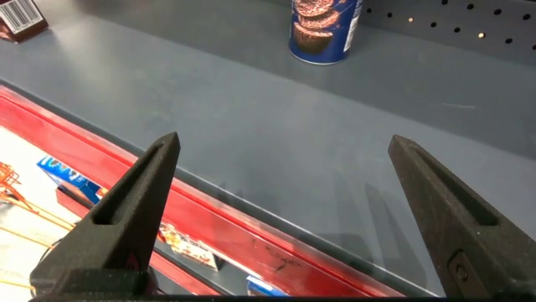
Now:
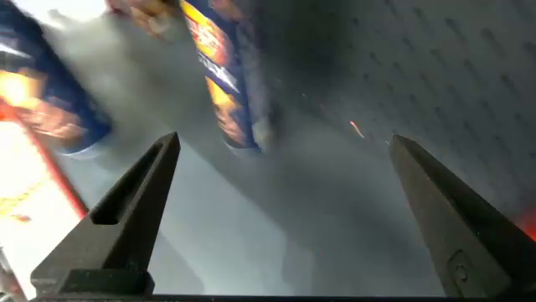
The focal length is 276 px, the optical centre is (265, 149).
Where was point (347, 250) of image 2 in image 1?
[459, 121]
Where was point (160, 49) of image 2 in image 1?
out of view
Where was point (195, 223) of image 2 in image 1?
[276, 137]
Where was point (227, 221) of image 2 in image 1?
[314, 126]
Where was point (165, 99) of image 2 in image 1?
[162, 20]
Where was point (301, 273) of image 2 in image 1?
[430, 153]
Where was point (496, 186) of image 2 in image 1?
out of view
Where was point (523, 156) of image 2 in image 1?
out of view
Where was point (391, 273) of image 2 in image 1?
[514, 129]
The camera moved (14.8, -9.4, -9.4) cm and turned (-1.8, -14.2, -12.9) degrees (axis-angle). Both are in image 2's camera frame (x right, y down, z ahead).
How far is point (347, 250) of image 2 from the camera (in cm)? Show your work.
In image 1: (459, 121)
Lens distortion: small
Corrected for the turn = (459, 121) rotated by (1.8, 14.2, 12.9) degrees = (589, 168)
Parallax in x = 589 - 347 = 242 px
Pixels from centre = 589 - 265 = 324 px
Depth = (focal length * move right - pixels from centre * move ahead) / parallax = (276 * 14.8 - 324 * (-9.4)) / 242 = (4084.8 - (-3045.6)) / 242 = 7130.4 / 242 = 29.5 cm
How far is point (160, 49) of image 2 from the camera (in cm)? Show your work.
In image 1: out of view, so can't triangulate
Depth ~ 48.2 cm
